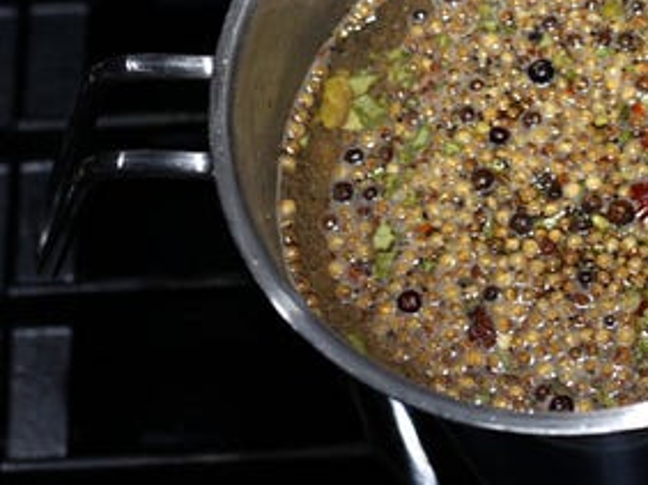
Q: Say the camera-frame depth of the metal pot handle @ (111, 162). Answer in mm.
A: roughly 640 mm
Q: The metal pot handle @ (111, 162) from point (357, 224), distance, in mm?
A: roughly 82 mm
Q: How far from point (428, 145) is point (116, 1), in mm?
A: roughly 134 mm
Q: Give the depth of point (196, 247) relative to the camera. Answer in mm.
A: roughly 770 mm
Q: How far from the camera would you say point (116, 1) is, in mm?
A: roughly 784 mm
